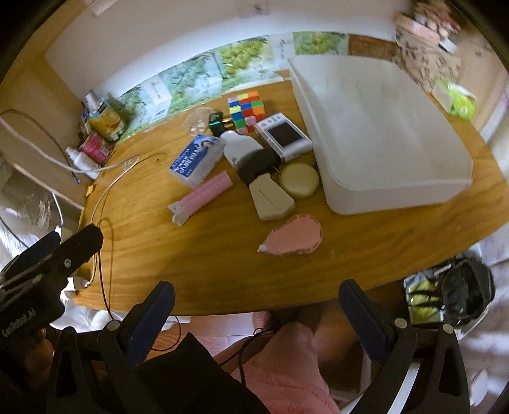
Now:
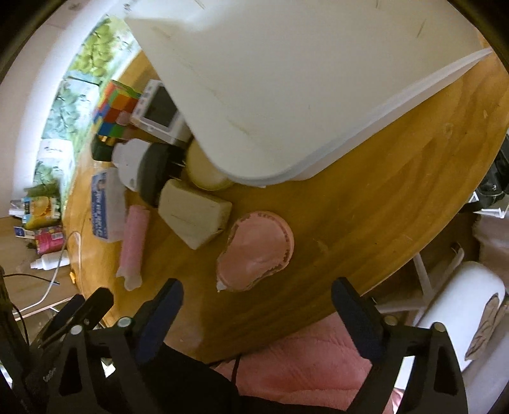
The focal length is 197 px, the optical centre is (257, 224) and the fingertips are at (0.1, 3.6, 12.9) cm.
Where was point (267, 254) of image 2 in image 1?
[305, 239]
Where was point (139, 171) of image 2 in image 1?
[245, 157]
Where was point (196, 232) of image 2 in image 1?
[269, 208]
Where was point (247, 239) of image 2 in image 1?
[299, 226]
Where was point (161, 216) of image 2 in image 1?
[250, 189]
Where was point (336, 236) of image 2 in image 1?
[343, 250]
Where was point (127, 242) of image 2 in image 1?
[203, 190]
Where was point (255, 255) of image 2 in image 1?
[298, 237]
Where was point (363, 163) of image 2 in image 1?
[371, 221]
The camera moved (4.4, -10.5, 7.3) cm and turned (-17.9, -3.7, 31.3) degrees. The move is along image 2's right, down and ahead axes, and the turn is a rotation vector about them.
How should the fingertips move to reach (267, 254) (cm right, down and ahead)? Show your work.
Same point in image 1: (305, 239)
Lens distortion: small
With the camera's turn undone = (305, 239) rotated by (17.9, 3.7, -31.3) degrees = (304, 146)
Shift in y = 146 - 254 = -108 px
Pixels from centre = 146 - 224 = -78 px
Depth = (focal length * move down - pixels from centre * move ahead) / shift = (197 * (-10.5) - (-78) * 7.3) / (-108) = (-2068.5 - (-569.4)) / (-108) = -1499.1 / (-108) = 13.9 cm
Right of the camera = (x - centre x) * depth / focal length = (267 - 257) * 13.9 / 197 = 0.7 cm
Down from the camera = (y - centre y) * depth / focal length = (254 - 224) * 13.9 / 197 = 2.1 cm
Offset = (right, down, depth) - fingertips = (0.7, 2.1, 13.9) - (0.1, 3.6, 12.9) = (0.6, -1.5, 1.0) cm
Between the fingers? maybe
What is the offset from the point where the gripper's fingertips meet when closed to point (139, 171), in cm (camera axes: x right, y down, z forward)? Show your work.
Same point in image 1: (245, 157)
Lens distortion: significant, but it mostly cancels in the depth
With the camera's turn undone = (245, 157) rotated by (17.9, 3.7, -31.3) degrees = (200, 98)
Shift in y = 98 - 171 = -73 px
Pixels from centre = 98 - 224 = -126 px
Depth = (focal length * move down - pixels from centre * move ahead) / shift = (197 * (-10.5) - (-126) * 7.3) / (-73) = (-2068.5 - (-919.8)) / (-73) = -1148.7 / (-73) = 15.7 cm
Right of the camera ~ -11.1 cm
Down from the camera ~ -5.1 cm
Offset = (right, down, depth) - fingertips = (-11.1, -5.1, 15.7) - (0.1, 3.6, 12.9) = (-11.2, -8.7, 2.8) cm
Between the fingers? no
